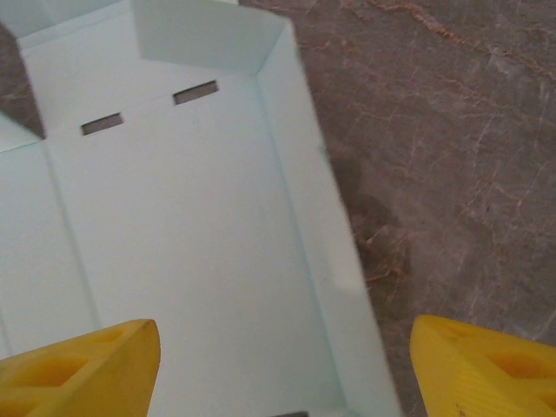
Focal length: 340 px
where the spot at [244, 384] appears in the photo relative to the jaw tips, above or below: below
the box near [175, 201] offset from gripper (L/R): 4.7 centimeters to the left
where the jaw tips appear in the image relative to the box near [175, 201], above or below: below
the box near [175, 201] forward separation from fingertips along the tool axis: 6.5 centimeters
